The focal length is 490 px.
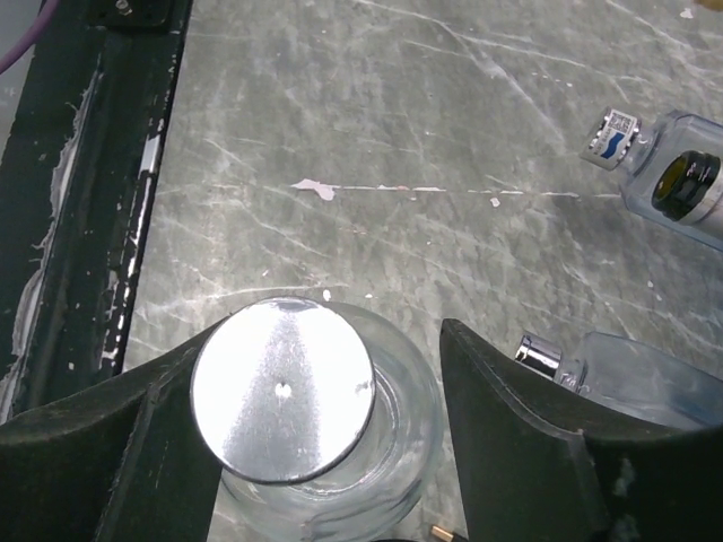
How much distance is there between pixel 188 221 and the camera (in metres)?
0.359

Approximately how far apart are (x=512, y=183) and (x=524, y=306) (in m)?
0.096

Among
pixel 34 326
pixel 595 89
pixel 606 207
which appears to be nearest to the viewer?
pixel 34 326

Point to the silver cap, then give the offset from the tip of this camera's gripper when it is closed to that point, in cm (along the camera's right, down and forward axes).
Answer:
(281, 390), offset (-0.7, 0.2, -6.7)

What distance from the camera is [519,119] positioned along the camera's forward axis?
1.273 ft

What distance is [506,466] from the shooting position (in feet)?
0.269

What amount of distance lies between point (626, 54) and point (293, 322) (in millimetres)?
441

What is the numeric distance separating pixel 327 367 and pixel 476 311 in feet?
0.878

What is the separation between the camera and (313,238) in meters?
0.354

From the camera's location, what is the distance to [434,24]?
419 mm

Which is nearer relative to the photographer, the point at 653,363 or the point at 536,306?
the point at 653,363

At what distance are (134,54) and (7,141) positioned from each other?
122mm

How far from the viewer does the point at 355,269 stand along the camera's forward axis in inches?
13.66

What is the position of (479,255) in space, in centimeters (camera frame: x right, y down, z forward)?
(8.4, -1.1, 35.1)

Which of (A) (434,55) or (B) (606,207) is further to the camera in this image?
(A) (434,55)

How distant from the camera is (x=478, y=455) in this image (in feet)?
0.333

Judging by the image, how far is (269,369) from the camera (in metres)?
0.084

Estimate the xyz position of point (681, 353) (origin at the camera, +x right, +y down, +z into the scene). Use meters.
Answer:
(0.215, 0.056, 0.328)
